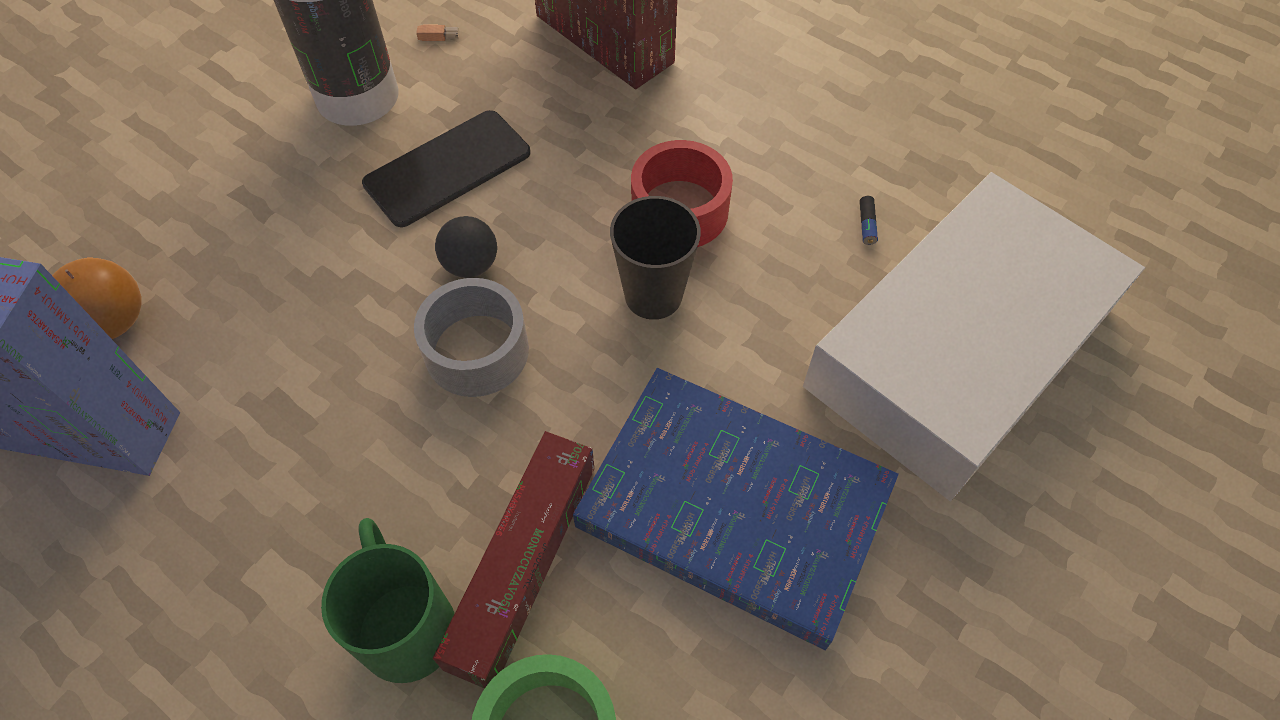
Compute the depth of the ball @ (x=466, y=246) in camera coordinates. (in inches) Tell me briefly.
=> 32.8 inches.
Please determine how far apart the book @ (x=738, y=506) and pixel (x=375, y=365) are. (in inches) Tell me briefly.
=> Straight line: 13.6 inches.
Depth of the mug @ (x=386, y=608) from the viewer (inches)? Tell me briefly.
=> 28.2 inches.
what depth is pixel (x=468, y=190) at
(in inches) Tell me briefly.
=> 36.5 inches, roughly.
Depth reading at the phone @ (x=445, y=168) (inches)? Tell me briefly.
=> About 36.8 inches from the camera.
At what distance from the camera does pixel (x=494, y=460) appear (inches)? Answer in a sentence.
=> It's about 30.9 inches away.
